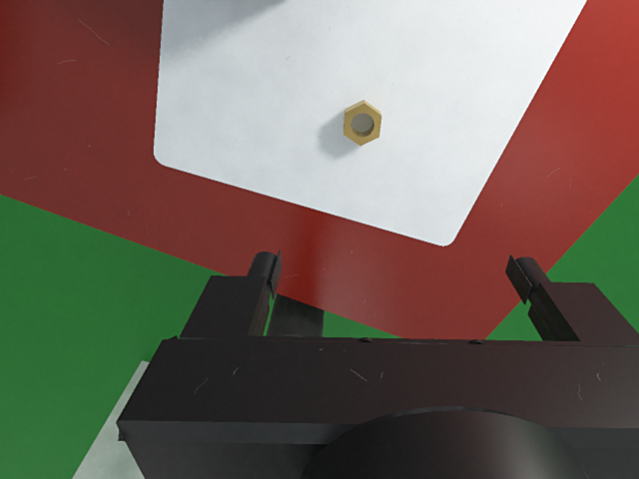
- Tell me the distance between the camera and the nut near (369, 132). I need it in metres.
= 0.394
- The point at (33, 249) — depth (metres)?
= 1.373
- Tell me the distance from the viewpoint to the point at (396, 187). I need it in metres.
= 0.438
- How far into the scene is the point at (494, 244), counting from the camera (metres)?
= 0.470
